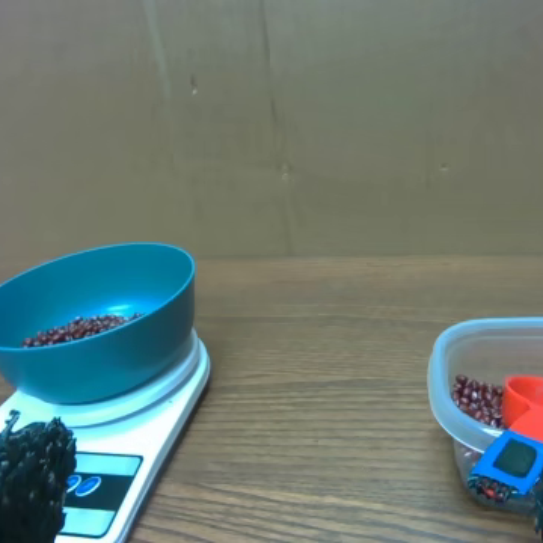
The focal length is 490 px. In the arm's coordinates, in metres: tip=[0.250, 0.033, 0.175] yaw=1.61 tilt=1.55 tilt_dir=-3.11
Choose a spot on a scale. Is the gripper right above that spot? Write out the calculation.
Scale: at (128, 427)
Spot straight below the gripper: below the picture
Error right in the picture: about -0.148 m
Error up in the picture: about 0.195 m
Picture right, in the arm's axes = (cos(yaw), sin(yaw)) = (cos(1.61), sin(1.61)) = (-0.039, 0.999)
Picture up, in the arm's axes = (-sin(yaw), cos(yaw)) = (-0.999, -0.039)
Move = error right * picture right + error up * picture up = -0.148 * (-0.039, 0.999) + 0.195 * (-0.999, -0.039) = (-0.189, -0.155) m
Target = tip + move = (0.250, 0.033) + (-0.189, -0.155) = (0.061, -0.122) m
Distance to move = sqrt((-0.189)^2 + (-0.155)^2) = 0.244 m
Lined up (within 0.02 m)? 0.244 >= 0.02, so no
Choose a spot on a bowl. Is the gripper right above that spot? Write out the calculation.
Bowl: at (125, 279)
Spot straight below the gripper: below the picture
Error right in the picture: about -0.189 m
Error up in the picture: about 0.338 m
Picture right, in the arm's axes = (cos(yaw), sin(yaw)) = (cos(1.61), sin(1.61)) = (-0.039, 0.999)
Picture up, in the arm's axes = (-sin(yaw), cos(yaw)) = (-0.999, -0.039)
Move = error right * picture right + error up * picture up = -0.189 * (-0.039, 0.999) + 0.338 * (-0.999, -0.039) = (-0.330, -0.202) m
Target = tip + move = (0.250, 0.033) + (-0.330, -0.202) = (-0.080, -0.169) m
Distance to move = sqrt((-0.330)^2 + (-0.202)^2) = 0.387 m
Lined up (within 0.02 m)? 0.387 >= 0.02, so no
